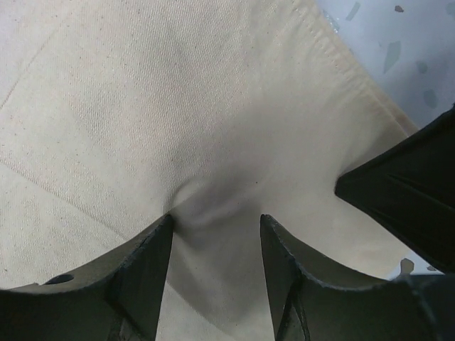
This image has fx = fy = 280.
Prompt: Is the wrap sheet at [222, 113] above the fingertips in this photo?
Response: yes

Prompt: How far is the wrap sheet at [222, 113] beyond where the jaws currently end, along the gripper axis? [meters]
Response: 0.054

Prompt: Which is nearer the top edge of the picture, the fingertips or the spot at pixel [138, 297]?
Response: the fingertips

